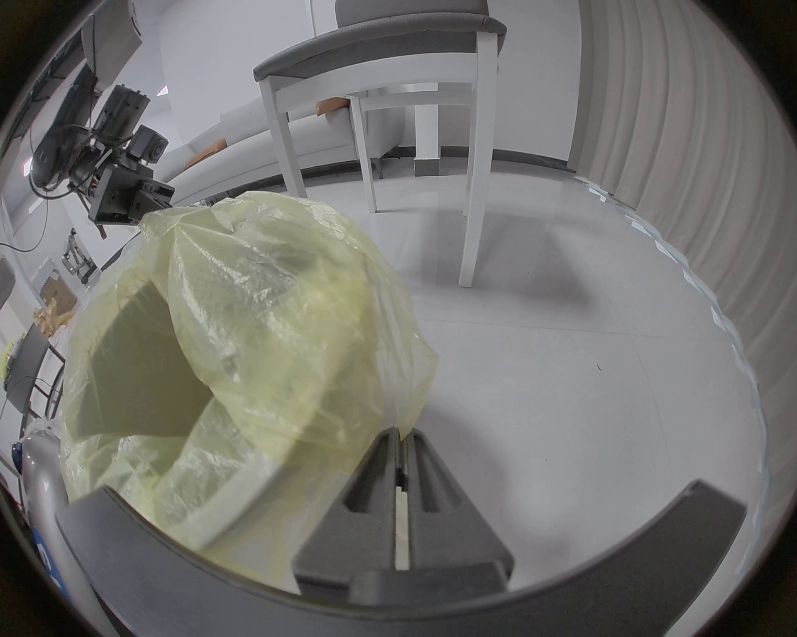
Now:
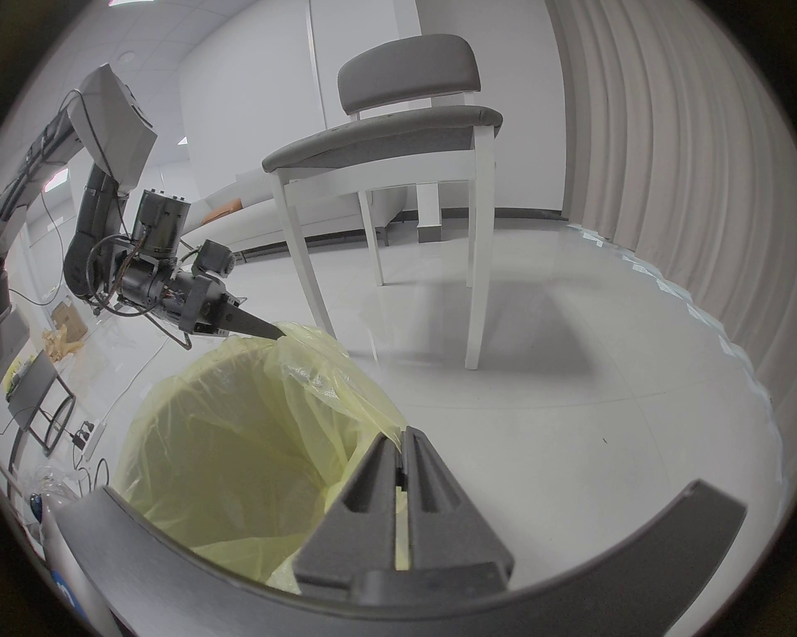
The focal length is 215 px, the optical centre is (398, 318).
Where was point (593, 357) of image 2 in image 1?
[589, 291]
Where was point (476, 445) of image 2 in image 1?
[468, 357]
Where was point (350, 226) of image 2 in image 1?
[344, 157]
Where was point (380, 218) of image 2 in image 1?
[375, 148]
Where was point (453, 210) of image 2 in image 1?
[452, 148]
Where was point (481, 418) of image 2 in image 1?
[474, 333]
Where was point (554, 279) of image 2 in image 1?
[554, 219]
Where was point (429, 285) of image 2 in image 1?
[424, 213]
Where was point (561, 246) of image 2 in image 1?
[563, 192]
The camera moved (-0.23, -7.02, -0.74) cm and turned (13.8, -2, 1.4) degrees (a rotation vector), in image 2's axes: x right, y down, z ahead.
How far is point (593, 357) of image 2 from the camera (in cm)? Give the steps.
In image 1: (589, 291)
Lens distortion: too large to triangulate
Depth: about 39.4 cm
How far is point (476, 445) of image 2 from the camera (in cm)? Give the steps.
In image 1: (468, 357)
Lens distortion: too large to triangulate
Depth: about 30.5 cm
